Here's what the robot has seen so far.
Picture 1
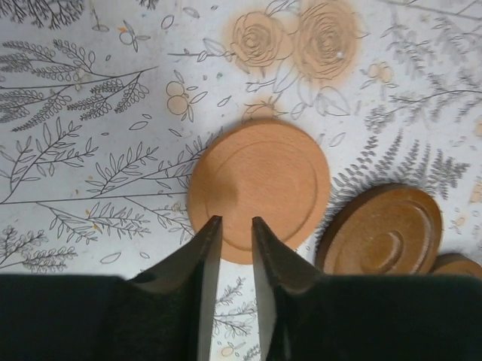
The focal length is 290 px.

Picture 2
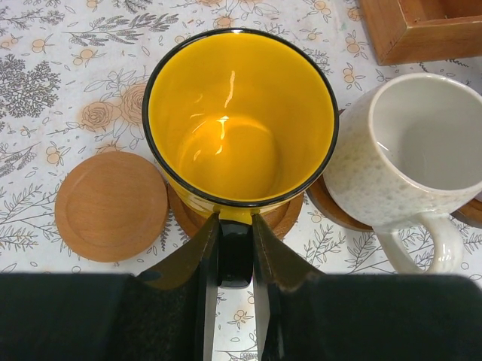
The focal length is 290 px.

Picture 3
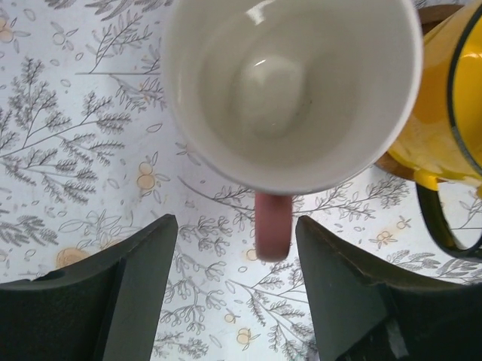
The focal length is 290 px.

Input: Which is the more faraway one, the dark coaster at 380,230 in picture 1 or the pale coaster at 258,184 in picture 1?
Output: The dark coaster
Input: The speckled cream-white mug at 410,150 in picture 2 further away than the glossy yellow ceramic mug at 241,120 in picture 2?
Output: Yep
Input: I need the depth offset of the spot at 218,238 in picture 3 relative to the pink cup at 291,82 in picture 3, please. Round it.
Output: 4 centimeters
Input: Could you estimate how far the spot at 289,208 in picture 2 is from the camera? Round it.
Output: 23 centimeters
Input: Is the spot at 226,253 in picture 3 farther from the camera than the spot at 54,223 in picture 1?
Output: Yep
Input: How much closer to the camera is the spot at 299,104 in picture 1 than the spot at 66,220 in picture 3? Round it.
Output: 5 centimeters
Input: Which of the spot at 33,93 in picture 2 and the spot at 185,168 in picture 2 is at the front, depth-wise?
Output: The spot at 185,168 in picture 2
